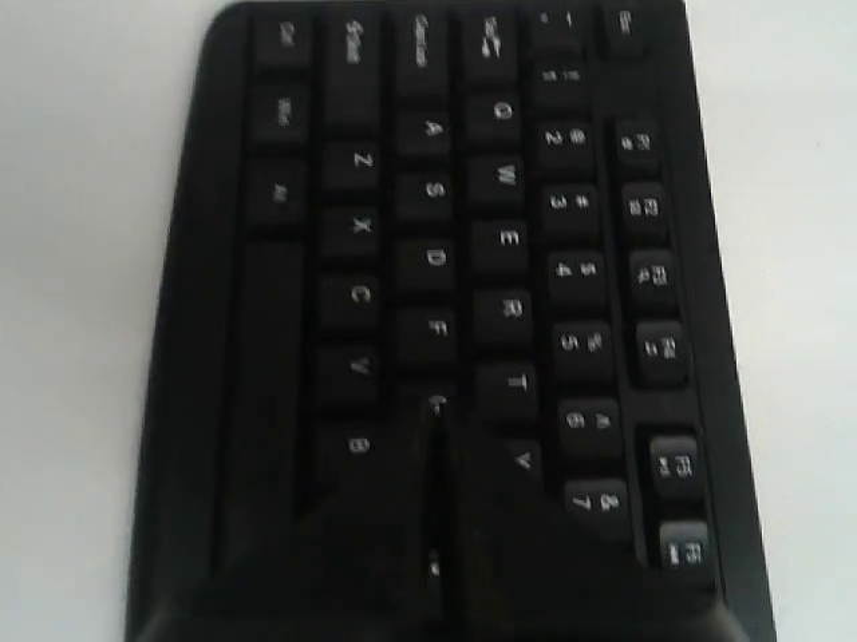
Question: Fingertips to the keyboard at pixel (431, 191), what's the distance? Round it.
Answer: Looks like 8 cm.

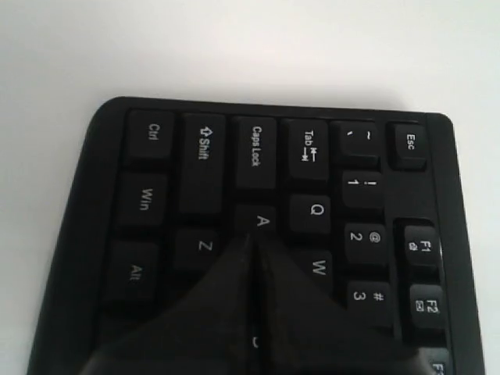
Question: Fingertips to the key at pixel (264, 221), what's the distance? Round it.
Answer: Looks like 2 cm.

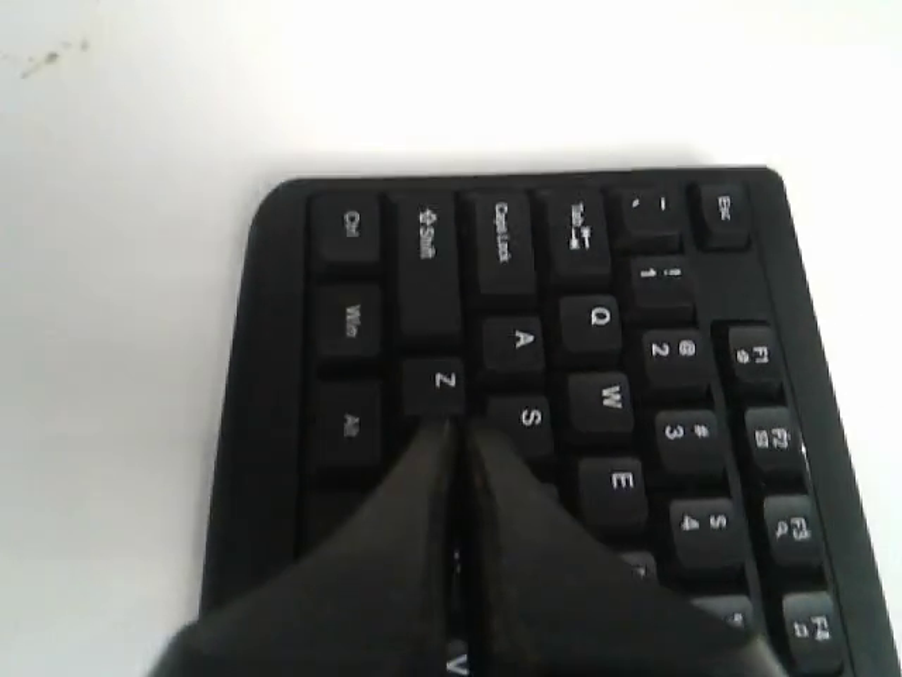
Question: Fingertips to the keyboard at pixel (424, 254), what's the distance? Round it.
Answer: Looks like 7 cm.

